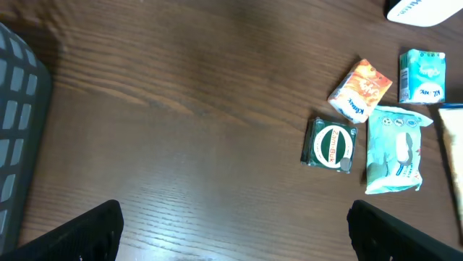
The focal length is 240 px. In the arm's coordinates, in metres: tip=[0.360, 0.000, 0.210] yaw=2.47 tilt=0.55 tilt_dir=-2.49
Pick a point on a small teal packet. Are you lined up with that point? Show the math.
Small teal packet: pixel (422, 84)
Going straight down, the gripper lands at: (206, 168)
Error right in the image: about 0.297 m
Error up in the image: about 0.120 m
Image right, in the arm's axes = (cos(yaw), sin(yaw)) = (cos(2.47), sin(2.47)) = (-0.783, 0.622)
Image up, in the arm's axes = (-sin(yaw), cos(yaw)) = (-0.622, -0.783)
Move = error right * image right + error up * image up = 0.297 * (-0.783, 0.622) + 0.120 * (-0.622, -0.783) = (-0.307, 0.091) m
New position = tip + move = (0.360, 0.000) + (-0.307, 0.091) = (0.053, 0.091) m
Distance to move = sqrt((-0.307)^2 + 0.091^2) = 0.320 m
Lined up (within 0.02 m)? 0.320 >= 0.02, so no
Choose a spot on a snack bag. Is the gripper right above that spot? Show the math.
Snack bag: pixel (394, 122)
Going straight down, the gripper lands at: (206, 168)
Error right in the image: about 0.250 m
Error up in the image: about 0.065 m
Image right, in the arm's axes = (cos(yaw), sin(yaw)) = (cos(2.47), sin(2.47)) = (-0.783, 0.622)
Image up, in the arm's axes = (-sin(yaw), cos(yaw)) = (-0.622, -0.783)
Move = error right * image right + error up * image up = 0.250 * (-0.783, 0.622) + 0.065 * (-0.622, -0.783) = (-0.236, 0.105) m
New position = tip + move = (0.360, 0.000) + (-0.236, 0.105) = (0.124, 0.105) m
Distance to move = sqrt((-0.236)^2 + 0.105^2) = 0.258 m
Lined up (within 0.02 m)? 0.258 >= 0.02, so no
